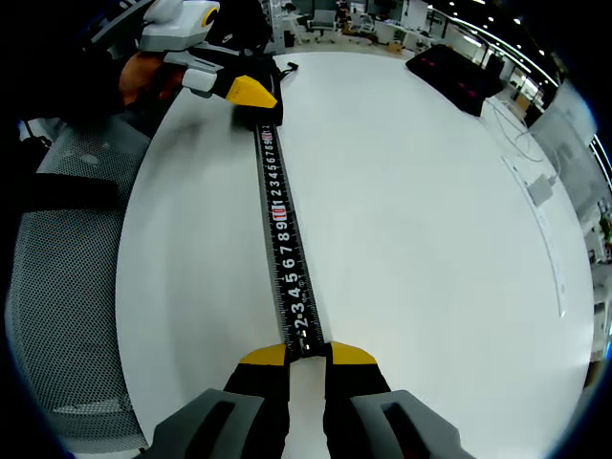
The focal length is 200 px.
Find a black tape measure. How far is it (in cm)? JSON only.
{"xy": [302, 334], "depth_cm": 10.7}
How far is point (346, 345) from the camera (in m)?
0.097
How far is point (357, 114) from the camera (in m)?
0.215
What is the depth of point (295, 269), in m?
0.126
